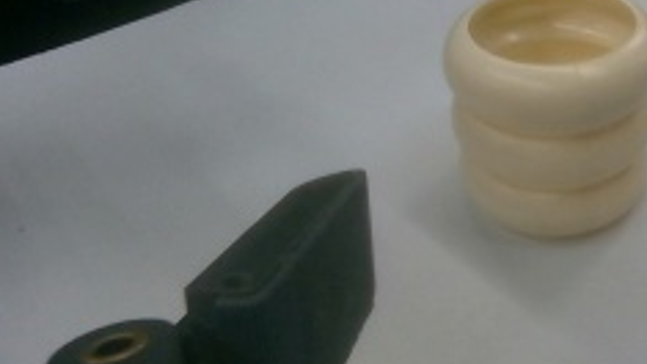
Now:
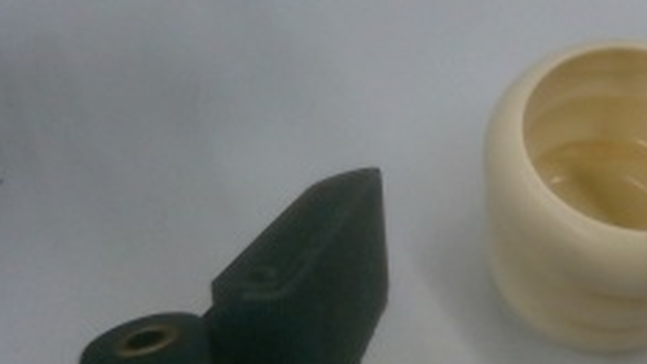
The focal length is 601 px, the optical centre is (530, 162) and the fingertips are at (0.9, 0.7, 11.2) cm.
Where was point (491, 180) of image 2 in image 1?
[454, 80]
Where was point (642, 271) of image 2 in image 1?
[580, 101]
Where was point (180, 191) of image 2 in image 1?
[183, 210]
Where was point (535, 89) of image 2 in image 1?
[473, 16]
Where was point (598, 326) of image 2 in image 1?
[564, 191]
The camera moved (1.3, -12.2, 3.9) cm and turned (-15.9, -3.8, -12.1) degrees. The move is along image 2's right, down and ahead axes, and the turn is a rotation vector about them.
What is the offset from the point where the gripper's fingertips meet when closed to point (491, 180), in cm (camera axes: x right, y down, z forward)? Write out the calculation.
In image 1: (454, 80)
Lens distortion: small
Corrected for the turn = (454, 80) rotated by (15.9, 3.8, 12.1) degrees = (528, -111)
Parallax in y = -111 − 180 = -291 px
Pixels from centre = -111 − 162 = -273 px
Depth = (focal length × move down − pixels from centre × move ahead) / parallax = (601 × (-12.2) − (-273) × 3.9) / (-291) = (-7332.2 − (-1064.7)) / (-291) = -6267.5 / (-291) = 21.5 cm
Right of the camera = (x − centre x) × depth / focal length = (491 − 530) × 21.5 / 601 = -1.4 cm
Down from the camera = (y − centre y) × depth / focal length = (180 − 162) × 21.5 / 601 = 0.6 cm
Offset = (right, down, depth) − fingertips = (-1.4, 0.6, 21.5) − (0.9, 0.7, 11.2) = (-2.3, -0.1, 10.3) cm
Would the fingertips close on that exact spot? no
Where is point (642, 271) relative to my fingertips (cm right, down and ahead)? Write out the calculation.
In image 1: (580, 101)
Lens distortion: small
Corrected for the turn = (580, 101) rotated by (15.9, 3.8, 12.1) degrees = (656, -60)
Parallax in y = -60 − 271 = -331 px
Pixels from centre = -60 − 162 = -222 px
Depth = (focal length × move down − pixels from centre × move ahead) / parallax = (601 × (-12.2) − (-222) × 3.9) / (-331) = (-7332.2 − (-865.8)) / (-331) = -6466.4 / (-331) = 19.5 cm
Right of the camera = (x − centre x) × depth / focal length = (642 − 530) × 19.5 / 601 = 3.6 cm
Down from the camera = (y − centre y) × depth / focal length = (271 − 162) × 19.5 / 601 = 3.5 cm
Offset = (right, down, depth) − fingertips = (3.6, 3.5, 19.5) − (0.9, 0.7, 11.2) = (2.7, 2.8, 8.3) cm
Would the fingertips close on that exact spot? no
